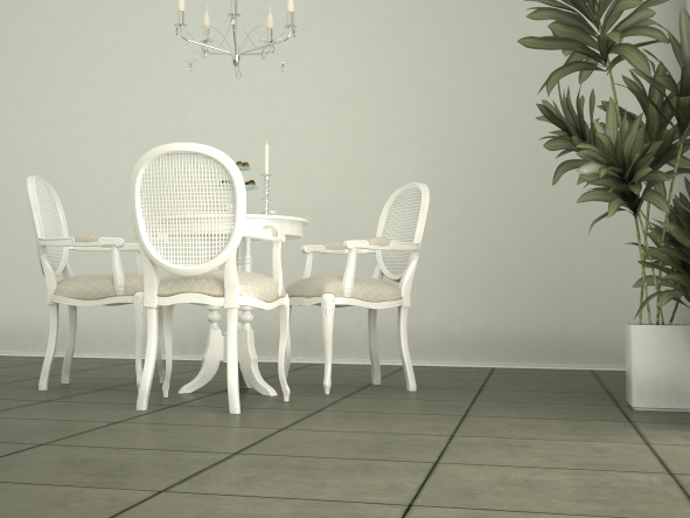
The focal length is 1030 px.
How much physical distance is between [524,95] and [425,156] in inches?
30.8

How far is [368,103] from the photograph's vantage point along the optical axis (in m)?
7.25

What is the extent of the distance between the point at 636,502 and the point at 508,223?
472 centimetres

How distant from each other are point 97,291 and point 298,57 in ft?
10.1

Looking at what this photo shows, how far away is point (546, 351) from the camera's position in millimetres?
6968

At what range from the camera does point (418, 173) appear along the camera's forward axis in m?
7.16

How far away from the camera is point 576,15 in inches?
180

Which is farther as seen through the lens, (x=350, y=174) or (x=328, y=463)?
(x=350, y=174)

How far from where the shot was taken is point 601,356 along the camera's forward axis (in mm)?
6909

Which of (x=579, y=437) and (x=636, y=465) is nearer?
(x=636, y=465)

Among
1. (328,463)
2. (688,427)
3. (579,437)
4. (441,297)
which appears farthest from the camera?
(441,297)

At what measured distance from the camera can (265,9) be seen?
24.3 ft

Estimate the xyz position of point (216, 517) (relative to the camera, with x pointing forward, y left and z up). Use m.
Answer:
(2.16, 0.27, -0.54)

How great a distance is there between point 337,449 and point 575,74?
14.9 feet

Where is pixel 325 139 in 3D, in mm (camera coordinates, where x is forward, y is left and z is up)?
(7294, 142, 846)

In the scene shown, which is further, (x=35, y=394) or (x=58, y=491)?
(x=35, y=394)

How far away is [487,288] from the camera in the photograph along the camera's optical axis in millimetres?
7054

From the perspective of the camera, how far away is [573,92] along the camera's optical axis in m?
7.00

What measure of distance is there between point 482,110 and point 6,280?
3752 millimetres

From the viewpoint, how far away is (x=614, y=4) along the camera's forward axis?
4.56 meters

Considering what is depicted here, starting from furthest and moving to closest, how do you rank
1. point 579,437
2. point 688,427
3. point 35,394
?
point 35,394 → point 688,427 → point 579,437

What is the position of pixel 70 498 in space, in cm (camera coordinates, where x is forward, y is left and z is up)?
(232, 62, -54)

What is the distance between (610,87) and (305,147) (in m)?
2.11
